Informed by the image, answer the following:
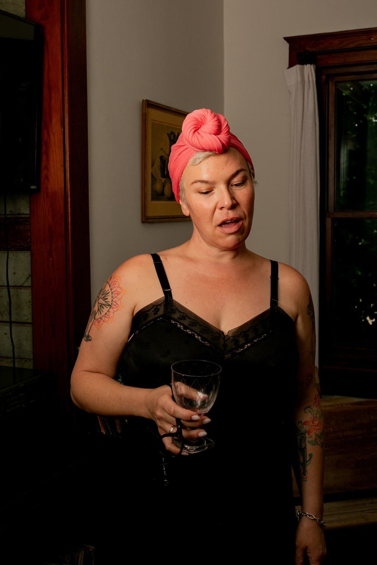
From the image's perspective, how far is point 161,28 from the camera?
2.84 meters

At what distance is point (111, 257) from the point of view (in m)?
2.42

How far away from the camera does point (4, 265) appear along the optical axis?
2.21 meters

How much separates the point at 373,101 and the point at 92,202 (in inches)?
83.9

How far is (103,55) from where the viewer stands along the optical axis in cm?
231

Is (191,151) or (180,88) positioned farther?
(180,88)

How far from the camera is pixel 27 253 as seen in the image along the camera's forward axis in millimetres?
2131

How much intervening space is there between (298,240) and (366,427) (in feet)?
4.37

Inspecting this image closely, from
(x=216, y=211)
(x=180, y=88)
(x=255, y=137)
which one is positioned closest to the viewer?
(x=216, y=211)

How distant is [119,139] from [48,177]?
527 millimetres

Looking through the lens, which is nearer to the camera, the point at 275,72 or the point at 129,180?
the point at 129,180

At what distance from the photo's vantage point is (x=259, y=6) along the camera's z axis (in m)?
3.62

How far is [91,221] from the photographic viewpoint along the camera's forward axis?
2.25 meters

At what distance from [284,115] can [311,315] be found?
7.98ft

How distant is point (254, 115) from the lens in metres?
3.70

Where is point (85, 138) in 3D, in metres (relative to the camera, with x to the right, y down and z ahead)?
(-0.40, -0.56, 2.15)

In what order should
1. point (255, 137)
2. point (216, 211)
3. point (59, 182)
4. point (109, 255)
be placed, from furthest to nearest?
point (255, 137) > point (109, 255) > point (59, 182) > point (216, 211)

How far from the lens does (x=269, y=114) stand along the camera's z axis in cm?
367

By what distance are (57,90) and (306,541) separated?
5.56ft

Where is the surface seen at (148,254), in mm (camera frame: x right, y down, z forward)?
(-108, -74, 1472)

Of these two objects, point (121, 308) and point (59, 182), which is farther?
point (59, 182)

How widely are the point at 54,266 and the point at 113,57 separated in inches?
38.9

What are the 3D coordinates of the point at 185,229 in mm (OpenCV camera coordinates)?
(-15, -310, 3232)
